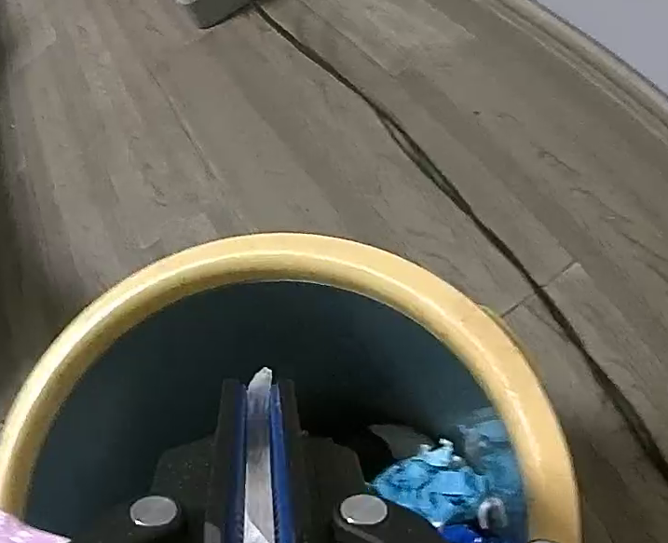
The spot at column 139, row 521 has a depth from the camera of 72 mm.
The spot at column 633, row 119 has a depth from the camera of 491 mm.
The spot at column 310, row 128 has a depth from the camera of 643 mm.
The spot at column 172, row 541 has a depth from the camera of 72 mm.
The spot at column 226, row 133 has a depth from the camera of 676 mm.
